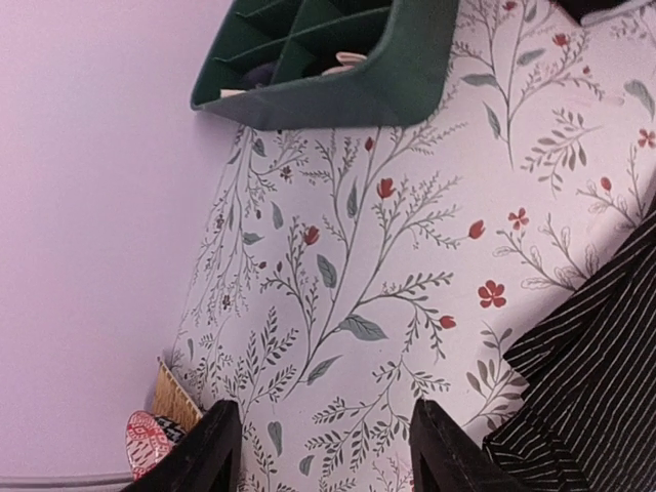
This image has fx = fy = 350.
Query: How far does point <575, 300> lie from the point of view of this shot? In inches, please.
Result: 5.3 in
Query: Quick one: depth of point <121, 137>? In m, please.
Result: 0.304 m
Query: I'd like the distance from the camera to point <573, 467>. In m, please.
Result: 0.109 m
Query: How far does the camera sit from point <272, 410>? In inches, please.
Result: 10.8 in
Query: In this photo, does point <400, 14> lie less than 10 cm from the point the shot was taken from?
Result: No
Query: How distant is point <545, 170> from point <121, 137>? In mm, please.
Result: 365 mm
